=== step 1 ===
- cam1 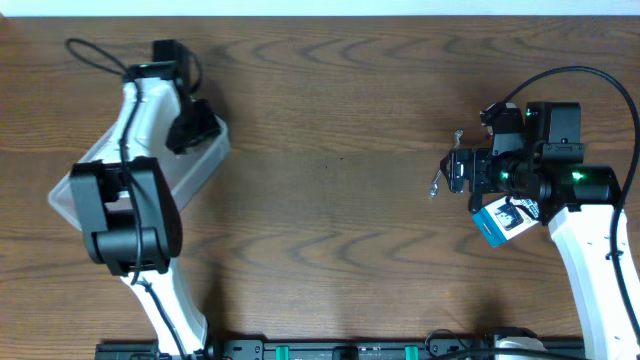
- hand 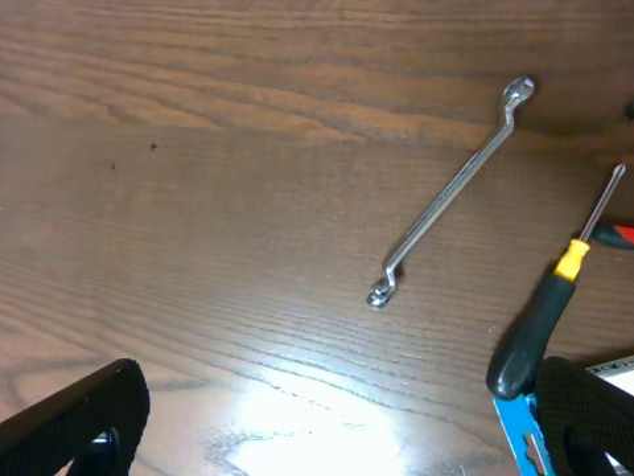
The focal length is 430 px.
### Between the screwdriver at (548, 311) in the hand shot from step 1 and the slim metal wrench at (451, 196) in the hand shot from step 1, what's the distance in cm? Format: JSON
{"estimate_cm": 8.6}

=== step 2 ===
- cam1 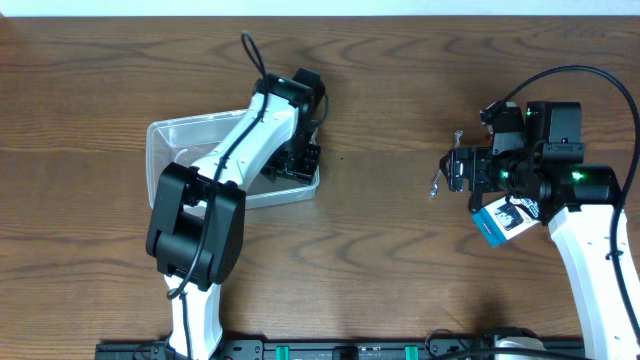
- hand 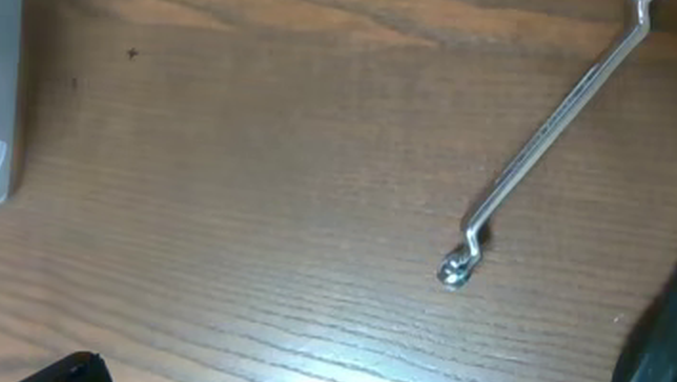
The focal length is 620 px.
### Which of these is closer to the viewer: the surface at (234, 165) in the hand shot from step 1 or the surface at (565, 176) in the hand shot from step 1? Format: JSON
{"estimate": "surface at (565, 176) in the hand shot from step 1"}

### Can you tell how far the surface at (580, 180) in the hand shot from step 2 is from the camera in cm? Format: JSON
{"estimate_cm": 25.7}

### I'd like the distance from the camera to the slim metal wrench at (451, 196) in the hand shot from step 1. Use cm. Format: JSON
{"estimate_cm": 26.4}

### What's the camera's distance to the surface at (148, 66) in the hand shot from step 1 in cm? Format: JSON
{"estimate_cm": 33.2}

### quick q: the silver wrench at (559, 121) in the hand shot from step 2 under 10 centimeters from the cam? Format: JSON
{"estimate": false}

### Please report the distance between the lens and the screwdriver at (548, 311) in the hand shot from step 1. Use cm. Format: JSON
{"estimate_cm": 23.3}

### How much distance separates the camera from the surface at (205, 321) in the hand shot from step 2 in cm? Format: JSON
{"estimate_cm": 31.1}

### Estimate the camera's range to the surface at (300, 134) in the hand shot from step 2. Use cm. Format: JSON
{"estimate_cm": 29.9}

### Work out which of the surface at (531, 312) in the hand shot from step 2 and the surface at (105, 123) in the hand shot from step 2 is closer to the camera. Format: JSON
{"estimate": "surface at (531, 312) in the hand shot from step 2"}

